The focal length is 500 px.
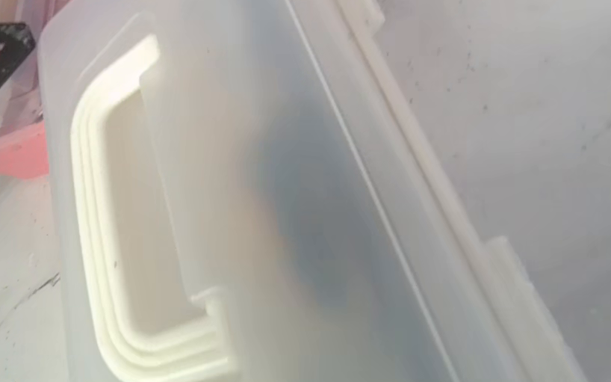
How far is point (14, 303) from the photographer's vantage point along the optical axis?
392 millimetres

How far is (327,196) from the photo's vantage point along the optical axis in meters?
0.157

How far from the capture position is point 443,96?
0.296 meters

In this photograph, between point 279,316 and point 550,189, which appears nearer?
point 279,316

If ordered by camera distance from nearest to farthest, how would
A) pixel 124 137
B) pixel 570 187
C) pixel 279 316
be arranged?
pixel 279 316 < pixel 124 137 < pixel 570 187

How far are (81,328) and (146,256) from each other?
37 mm

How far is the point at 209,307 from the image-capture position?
162mm

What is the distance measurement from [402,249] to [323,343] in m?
0.034

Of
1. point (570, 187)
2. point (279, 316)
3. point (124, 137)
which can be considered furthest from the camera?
point (570, 187)

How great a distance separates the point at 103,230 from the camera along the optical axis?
0.186 m

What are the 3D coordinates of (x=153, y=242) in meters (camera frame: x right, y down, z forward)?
(-0.059, 0.018, 0.184)

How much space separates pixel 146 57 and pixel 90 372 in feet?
0.401

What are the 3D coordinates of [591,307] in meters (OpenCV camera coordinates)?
(0.116, 0.046, 0.244)

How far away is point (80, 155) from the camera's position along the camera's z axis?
200mm

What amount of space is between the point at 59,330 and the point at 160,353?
0.825 ft

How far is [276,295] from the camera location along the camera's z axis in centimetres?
15.6

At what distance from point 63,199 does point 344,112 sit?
0.125 m

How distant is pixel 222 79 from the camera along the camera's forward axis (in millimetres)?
183

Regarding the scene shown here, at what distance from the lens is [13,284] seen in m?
0.399

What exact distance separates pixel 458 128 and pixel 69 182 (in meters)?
0.199

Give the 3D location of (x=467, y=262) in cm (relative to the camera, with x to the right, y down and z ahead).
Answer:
(4.3, 1.9, 15.3)
